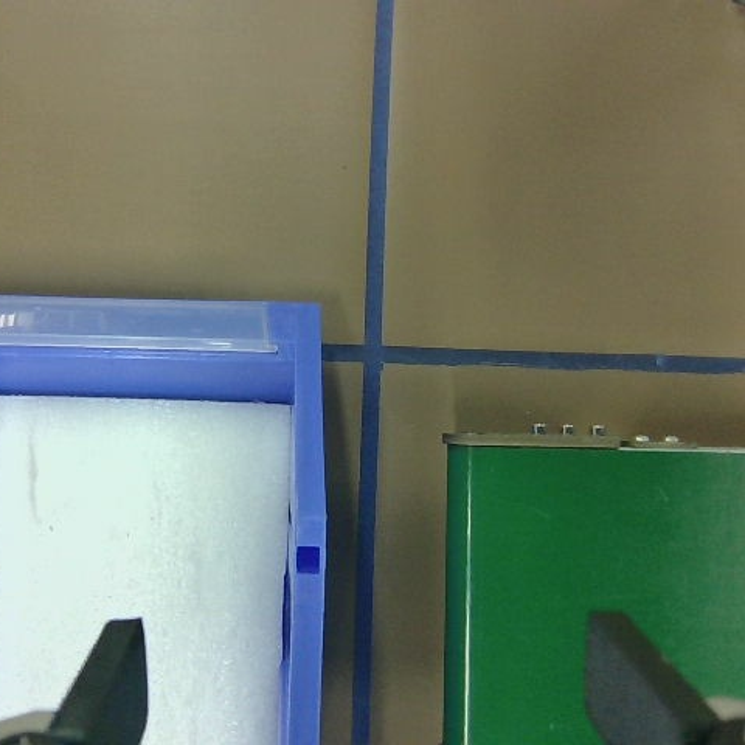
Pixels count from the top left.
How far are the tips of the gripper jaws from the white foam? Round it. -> 10 inches away.
